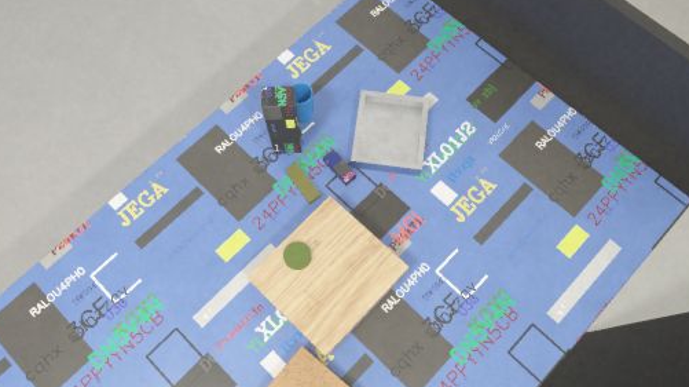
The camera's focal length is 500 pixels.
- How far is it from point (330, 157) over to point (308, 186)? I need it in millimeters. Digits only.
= 56
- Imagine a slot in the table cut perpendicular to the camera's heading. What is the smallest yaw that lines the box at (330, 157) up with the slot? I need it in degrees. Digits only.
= 50
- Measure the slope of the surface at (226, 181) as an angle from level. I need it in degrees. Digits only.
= 0
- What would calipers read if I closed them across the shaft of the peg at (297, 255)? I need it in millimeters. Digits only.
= 39
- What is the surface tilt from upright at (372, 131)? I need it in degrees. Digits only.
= 90
